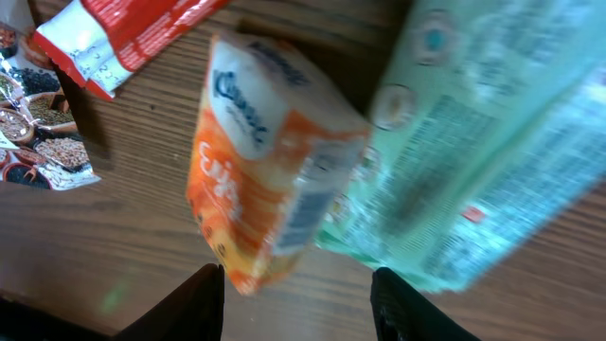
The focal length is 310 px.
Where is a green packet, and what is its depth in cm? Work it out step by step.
Location: (485, 155)
Edges: (378, 89), (596, 180)
Apparent size = √((596 − 378)² + (180 − 89)²) = 236 px
Physical size ≈ 6.5 cm
Distance = focal length × physical size / apparent size = 310 × 6.5 / 236 = 8.5 cm
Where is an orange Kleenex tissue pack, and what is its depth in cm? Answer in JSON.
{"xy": [280, 138], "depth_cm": 7.6}
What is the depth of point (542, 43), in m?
0.070
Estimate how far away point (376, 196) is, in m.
0.097
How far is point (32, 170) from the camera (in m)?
0.147
